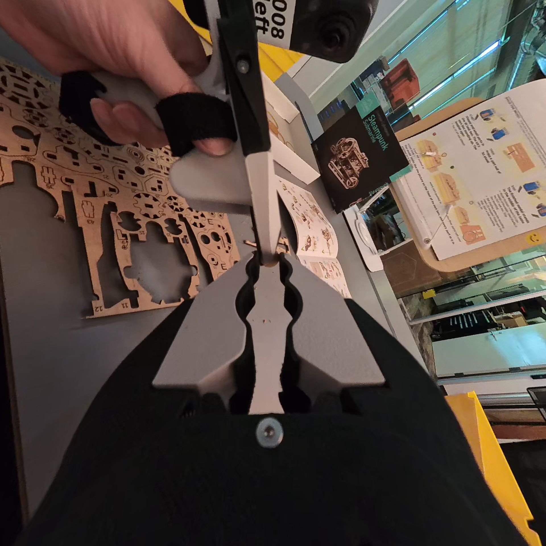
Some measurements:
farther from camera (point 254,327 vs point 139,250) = point 254,327
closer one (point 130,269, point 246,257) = point 246,257
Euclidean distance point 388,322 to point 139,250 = 543 mm
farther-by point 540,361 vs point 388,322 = 2473 mm
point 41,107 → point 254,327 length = 228 mm
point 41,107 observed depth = 155 mm
